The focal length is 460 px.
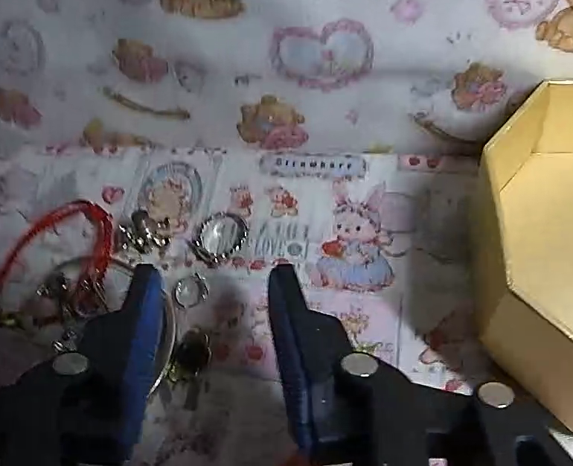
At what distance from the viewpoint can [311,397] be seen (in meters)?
0.08

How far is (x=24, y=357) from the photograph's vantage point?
0.489 ft

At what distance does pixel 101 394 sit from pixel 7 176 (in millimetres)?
174

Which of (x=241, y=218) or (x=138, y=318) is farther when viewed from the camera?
(x=241, y=218)

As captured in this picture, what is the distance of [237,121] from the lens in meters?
0.19

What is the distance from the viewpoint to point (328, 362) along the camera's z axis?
89mm

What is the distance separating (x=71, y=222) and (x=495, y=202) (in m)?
0.17

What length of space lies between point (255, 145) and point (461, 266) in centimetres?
10.1

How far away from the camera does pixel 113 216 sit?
0.599ft

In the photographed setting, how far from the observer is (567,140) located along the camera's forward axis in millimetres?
168

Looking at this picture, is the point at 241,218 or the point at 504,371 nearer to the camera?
the point at 504,371

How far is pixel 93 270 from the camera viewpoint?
167 mm

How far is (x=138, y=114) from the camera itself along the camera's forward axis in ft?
0.61

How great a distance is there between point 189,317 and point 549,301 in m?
0.13

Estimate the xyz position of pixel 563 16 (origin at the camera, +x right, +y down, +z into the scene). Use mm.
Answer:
(100, -68, 124)

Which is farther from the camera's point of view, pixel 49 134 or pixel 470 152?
pixel 49 134

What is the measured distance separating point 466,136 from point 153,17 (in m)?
0.13

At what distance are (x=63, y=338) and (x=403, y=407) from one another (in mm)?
129

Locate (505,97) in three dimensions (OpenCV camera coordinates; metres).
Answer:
(0.087, -0.048, 0.158)

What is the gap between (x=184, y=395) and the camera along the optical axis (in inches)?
5.54

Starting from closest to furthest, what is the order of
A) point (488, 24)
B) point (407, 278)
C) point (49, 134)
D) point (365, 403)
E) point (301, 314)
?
1. point (365, 403)
2. point (301, 314)
3. point (488, 24)
4. point (407, 278)
5. point (49, 134)

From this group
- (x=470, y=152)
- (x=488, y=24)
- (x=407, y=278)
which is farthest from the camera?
(x=470, y=152)

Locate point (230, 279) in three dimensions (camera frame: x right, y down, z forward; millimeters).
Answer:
(-20, 17, 163)
